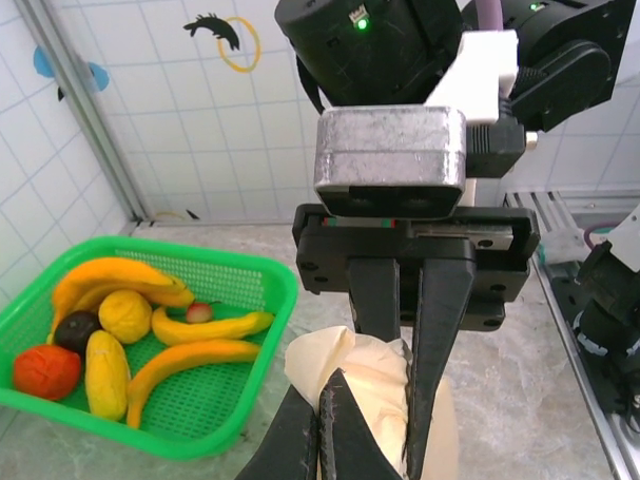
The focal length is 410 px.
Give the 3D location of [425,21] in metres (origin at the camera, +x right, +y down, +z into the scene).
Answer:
(0.047, -0.097, 0.185)

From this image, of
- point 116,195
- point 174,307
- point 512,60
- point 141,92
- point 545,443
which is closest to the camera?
point 512,60

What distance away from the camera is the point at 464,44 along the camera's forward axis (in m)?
0.127

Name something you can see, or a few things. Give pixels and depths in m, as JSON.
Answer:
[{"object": "green basket", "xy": [240, 419], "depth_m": 0.401}]

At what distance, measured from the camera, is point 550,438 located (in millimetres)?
444

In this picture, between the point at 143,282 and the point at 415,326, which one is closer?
the point at 415,326

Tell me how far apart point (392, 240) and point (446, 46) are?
0.327 ft

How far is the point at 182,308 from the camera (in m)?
0.606

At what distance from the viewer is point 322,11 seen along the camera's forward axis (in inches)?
6.54

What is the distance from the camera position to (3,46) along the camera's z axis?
0.569 metres

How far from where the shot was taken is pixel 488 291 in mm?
191

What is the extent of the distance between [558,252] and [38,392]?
0.727 m

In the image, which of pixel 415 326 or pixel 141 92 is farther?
pixel 141 92

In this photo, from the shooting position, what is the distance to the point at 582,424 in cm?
45.3

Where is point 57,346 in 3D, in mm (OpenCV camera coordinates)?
(-346, 140, 530)

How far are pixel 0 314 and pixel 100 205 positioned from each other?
0.954ft

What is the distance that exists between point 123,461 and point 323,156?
0.504 meters

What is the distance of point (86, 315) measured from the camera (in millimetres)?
564
